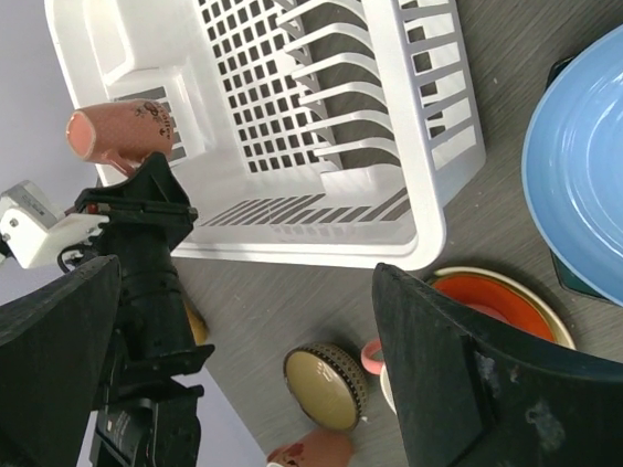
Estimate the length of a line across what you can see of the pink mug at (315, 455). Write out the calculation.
True span ~ 11.3 cm
Opposite edges: (268, 455), (351, 455)
Span in the image = 351 - 268 = 83 px
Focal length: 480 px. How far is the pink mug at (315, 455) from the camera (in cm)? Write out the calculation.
Distance = focal length * true span / span in the image = 480 * 11.3 / 83 = 65.3 cm
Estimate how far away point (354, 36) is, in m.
0.417
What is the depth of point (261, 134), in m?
0.548
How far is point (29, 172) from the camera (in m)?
0.840
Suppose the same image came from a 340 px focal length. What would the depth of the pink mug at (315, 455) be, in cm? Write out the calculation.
Distance = focal length * true span / span in the image = 340 * 11.3 / 83 = 46.3 cm
